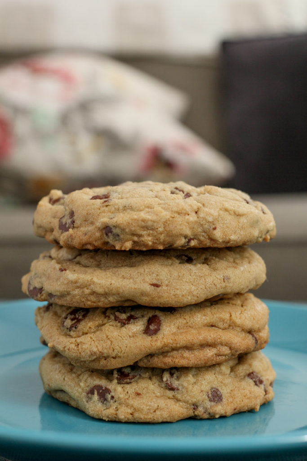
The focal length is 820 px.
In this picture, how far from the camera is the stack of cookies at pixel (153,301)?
Roughly 0.28 metres.
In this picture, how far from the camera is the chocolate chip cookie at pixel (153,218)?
Roughly 0.28 metres.
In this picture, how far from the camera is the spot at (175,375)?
Roughly 0.29 metres.
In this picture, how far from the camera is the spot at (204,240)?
Roughly 0.28 metres.
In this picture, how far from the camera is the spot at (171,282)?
Roughly 0.28 metres.
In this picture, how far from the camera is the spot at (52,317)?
Roughly 0.31 metres.
